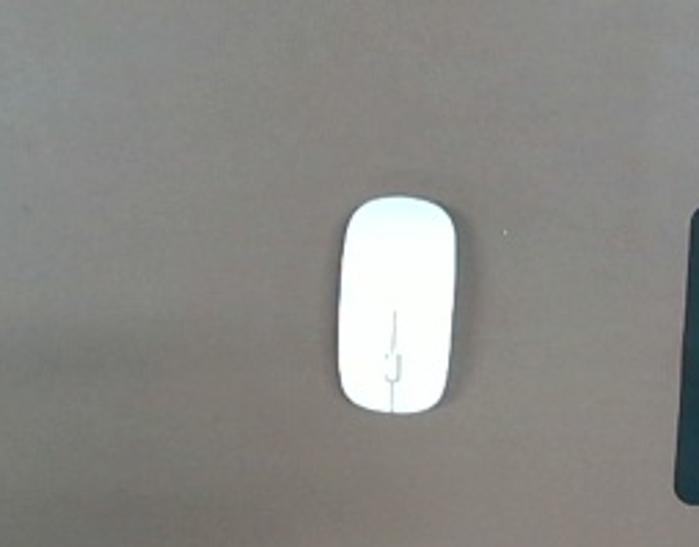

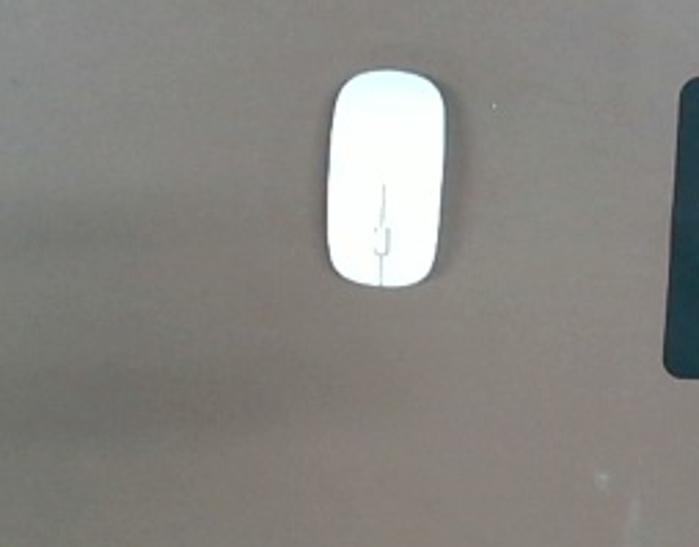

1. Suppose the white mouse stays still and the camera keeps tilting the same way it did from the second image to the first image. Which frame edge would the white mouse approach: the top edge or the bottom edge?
The bottom edge
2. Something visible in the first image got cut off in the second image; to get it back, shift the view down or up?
Up
